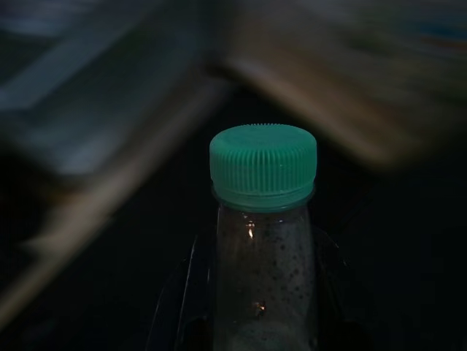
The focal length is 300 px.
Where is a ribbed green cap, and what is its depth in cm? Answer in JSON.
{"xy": [263, 164], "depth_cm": 6.9}
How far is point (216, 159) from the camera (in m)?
0.07
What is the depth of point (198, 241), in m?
0.09
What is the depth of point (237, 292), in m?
0.08
